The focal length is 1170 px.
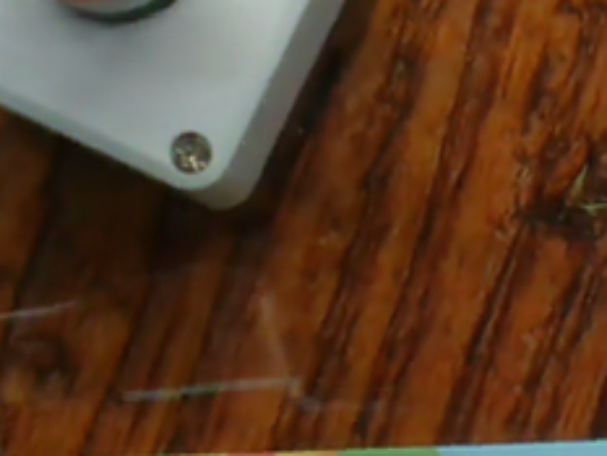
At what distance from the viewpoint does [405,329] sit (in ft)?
0.95

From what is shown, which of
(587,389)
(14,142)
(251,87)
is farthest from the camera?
(14,142)

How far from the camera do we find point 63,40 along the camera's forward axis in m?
0.24

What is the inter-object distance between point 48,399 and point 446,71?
4.96 inches

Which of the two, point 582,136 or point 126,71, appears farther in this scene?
point 582,136

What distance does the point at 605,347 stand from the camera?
0.28 meters

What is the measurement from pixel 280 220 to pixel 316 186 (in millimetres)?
12

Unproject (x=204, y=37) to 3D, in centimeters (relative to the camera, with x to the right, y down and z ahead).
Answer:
(-1.9, -3.8, 24.4)

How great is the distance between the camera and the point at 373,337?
28.9cm

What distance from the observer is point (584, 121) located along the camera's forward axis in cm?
28.9

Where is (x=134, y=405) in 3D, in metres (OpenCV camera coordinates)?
(-0.041, 0.043, 0.293)

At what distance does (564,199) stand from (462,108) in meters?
0.03

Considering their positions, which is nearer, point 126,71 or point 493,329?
point 126,71

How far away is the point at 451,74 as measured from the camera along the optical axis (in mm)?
294

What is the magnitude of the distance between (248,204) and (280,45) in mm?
61

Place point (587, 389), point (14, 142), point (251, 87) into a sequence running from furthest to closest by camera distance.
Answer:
point (14, 142) → point (587, 389) → point (251, 87)

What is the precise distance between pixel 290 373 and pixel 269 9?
92 millimetres

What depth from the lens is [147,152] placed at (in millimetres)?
243

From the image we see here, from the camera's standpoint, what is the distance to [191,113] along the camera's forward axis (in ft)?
0.80

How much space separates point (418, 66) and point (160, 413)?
106 millimetres

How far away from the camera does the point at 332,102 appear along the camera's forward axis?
0.30 m

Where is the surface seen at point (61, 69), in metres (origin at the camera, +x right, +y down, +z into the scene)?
(-0.047, -0.031, 0.244)
